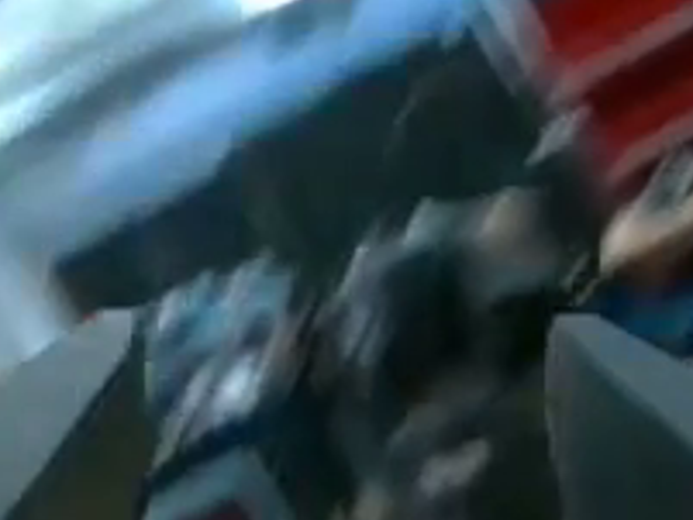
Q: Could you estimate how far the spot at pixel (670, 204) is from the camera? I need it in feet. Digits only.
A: 10.4
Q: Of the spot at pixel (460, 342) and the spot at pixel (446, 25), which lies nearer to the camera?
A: spot at pixel (460, 342)
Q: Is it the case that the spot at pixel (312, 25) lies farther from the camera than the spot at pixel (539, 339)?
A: Yep.
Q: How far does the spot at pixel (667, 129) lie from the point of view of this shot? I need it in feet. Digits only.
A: 11.8
